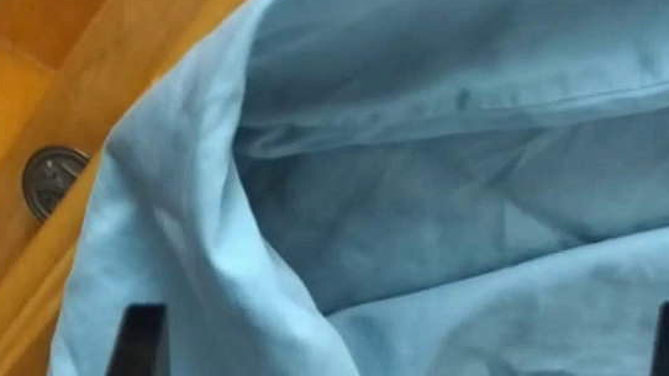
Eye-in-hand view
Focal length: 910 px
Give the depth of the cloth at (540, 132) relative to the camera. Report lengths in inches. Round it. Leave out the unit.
11
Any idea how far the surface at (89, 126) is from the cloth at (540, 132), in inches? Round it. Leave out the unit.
6
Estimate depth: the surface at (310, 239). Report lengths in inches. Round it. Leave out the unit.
12
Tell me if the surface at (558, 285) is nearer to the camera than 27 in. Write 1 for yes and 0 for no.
1
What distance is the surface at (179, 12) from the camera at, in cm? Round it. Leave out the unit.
28
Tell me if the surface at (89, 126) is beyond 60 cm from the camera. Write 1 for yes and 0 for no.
0
